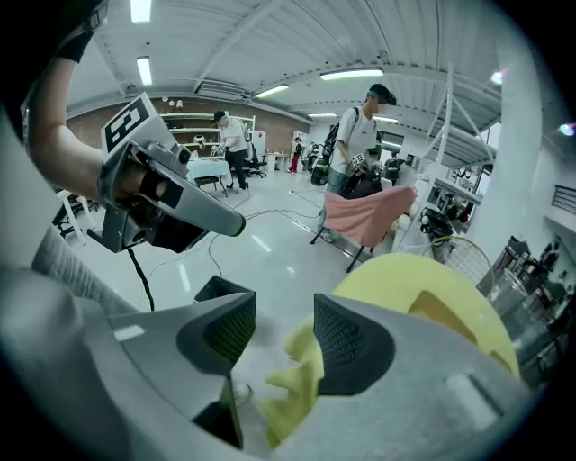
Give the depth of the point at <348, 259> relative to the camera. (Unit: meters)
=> 1.32 metres
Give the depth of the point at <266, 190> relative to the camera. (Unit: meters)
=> 2.95 metres
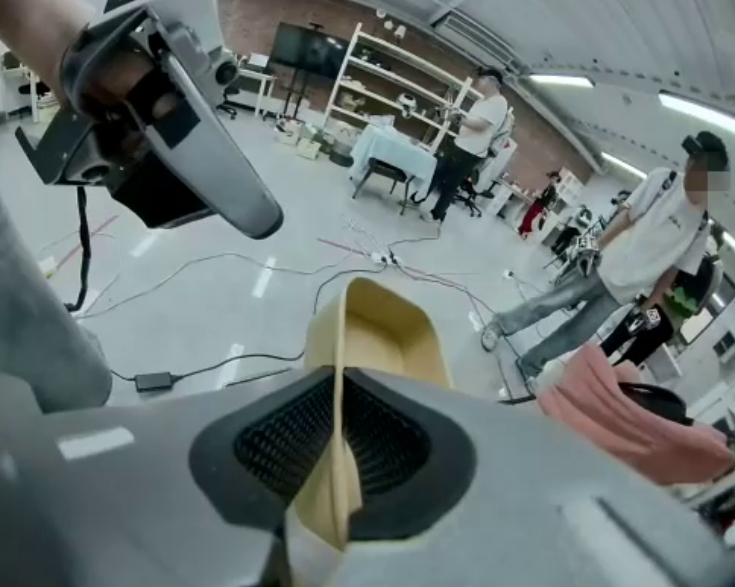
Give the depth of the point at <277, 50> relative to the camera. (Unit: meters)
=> 2.09 metres
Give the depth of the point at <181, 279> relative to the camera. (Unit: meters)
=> 0.82 metres
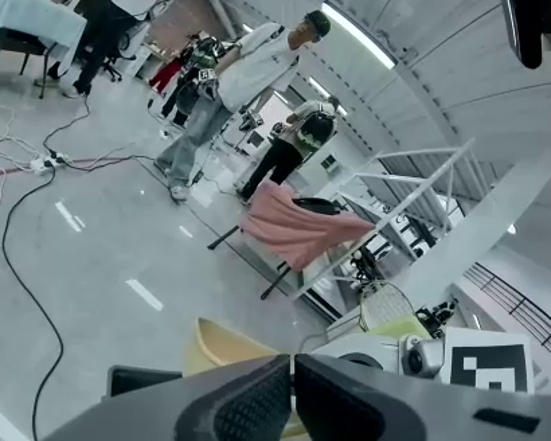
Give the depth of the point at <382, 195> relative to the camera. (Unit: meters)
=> 2.76 metres
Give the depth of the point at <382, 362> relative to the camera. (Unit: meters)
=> 0.14 metres
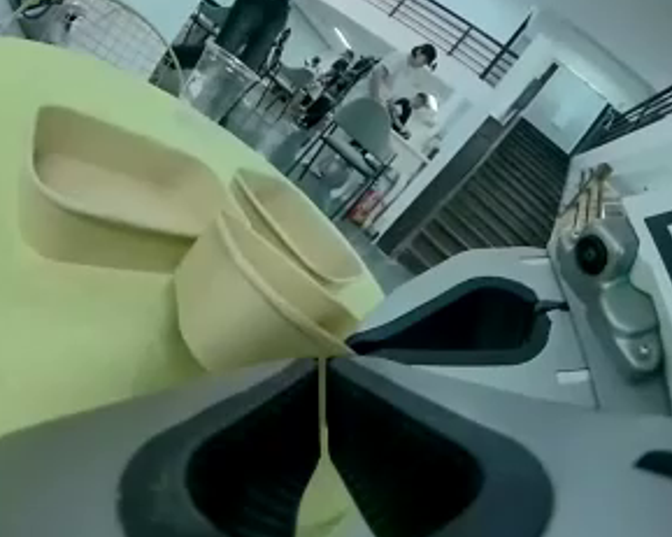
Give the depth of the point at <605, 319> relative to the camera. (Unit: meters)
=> 0.13 metres
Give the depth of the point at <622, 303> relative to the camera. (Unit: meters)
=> 0.13 metres
